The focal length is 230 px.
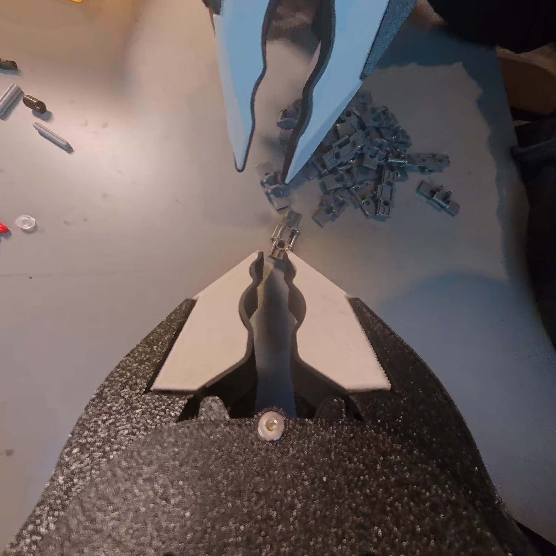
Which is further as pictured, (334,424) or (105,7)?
(105,7)

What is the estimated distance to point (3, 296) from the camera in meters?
0.13

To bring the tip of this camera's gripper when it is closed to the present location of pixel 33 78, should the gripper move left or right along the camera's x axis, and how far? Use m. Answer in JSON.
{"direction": "left", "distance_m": 0.167}

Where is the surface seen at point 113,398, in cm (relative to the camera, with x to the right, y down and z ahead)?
(-4.3, 3.1, 6.1)

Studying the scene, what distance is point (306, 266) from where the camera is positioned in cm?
11.8

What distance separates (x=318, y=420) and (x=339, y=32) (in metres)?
0.15

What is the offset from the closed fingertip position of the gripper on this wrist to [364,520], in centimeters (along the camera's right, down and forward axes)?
(1.5, 5.6, -11.3)

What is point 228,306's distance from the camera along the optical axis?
0.301 ft

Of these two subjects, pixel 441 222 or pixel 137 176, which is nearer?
pixel 137 176

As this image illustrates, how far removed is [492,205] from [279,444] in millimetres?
265

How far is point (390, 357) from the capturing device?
0.238 ft

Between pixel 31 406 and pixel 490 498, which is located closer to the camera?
pixel 490 498

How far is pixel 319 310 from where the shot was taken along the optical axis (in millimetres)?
90

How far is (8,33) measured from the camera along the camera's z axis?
16.3cm

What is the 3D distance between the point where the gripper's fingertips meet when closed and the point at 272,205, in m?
0.04

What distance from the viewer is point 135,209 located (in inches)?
5.99

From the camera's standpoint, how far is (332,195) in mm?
177

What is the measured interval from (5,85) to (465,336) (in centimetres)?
36.3

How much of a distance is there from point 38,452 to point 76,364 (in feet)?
0.14

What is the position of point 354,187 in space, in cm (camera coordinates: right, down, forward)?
(5.8, -6.8, 17.7)

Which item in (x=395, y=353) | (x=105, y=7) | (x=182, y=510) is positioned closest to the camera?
(x=182, y=510)

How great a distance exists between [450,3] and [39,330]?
43.3 cm

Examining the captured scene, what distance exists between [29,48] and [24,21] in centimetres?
2.5

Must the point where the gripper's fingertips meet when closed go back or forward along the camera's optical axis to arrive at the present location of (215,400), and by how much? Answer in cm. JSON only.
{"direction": "back", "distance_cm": 9.3}

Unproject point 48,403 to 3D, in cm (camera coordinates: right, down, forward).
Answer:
(-12.0, 6.5, 12.2)

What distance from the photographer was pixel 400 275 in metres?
0.17

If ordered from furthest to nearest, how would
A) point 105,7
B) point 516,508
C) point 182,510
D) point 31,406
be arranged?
point 105,7 → point 516,508 → point 31,406 → point 182,510
